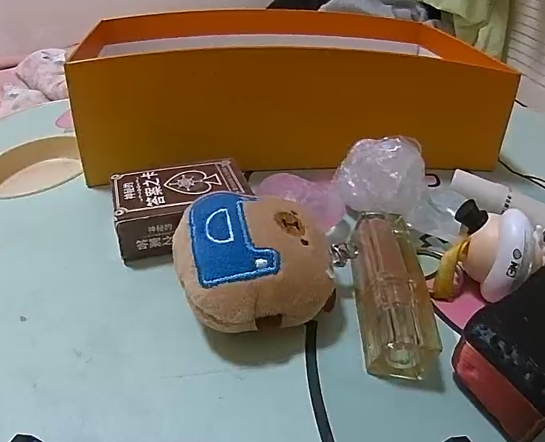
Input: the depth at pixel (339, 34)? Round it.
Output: Looks like 13 in.
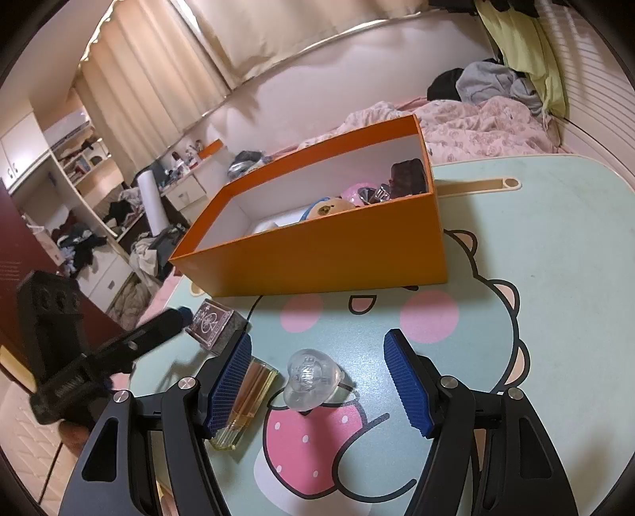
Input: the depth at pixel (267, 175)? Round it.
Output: Looks like 10 in.
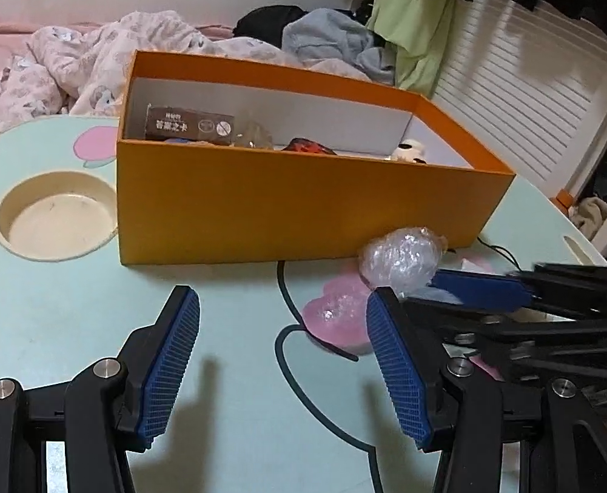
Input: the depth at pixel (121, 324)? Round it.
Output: Looks like 6 in.
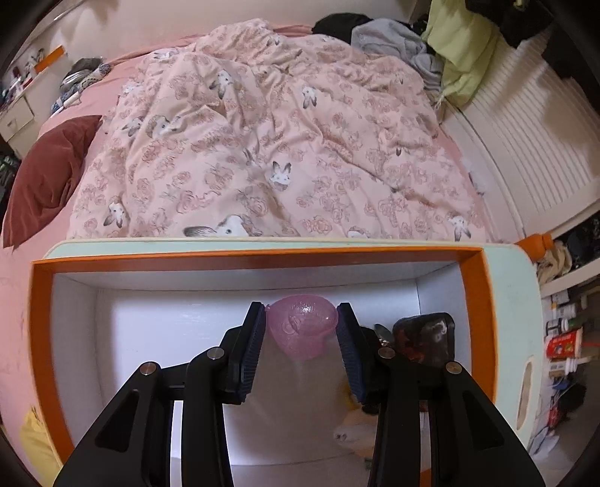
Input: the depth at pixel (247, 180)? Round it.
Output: Looks like 11 in.
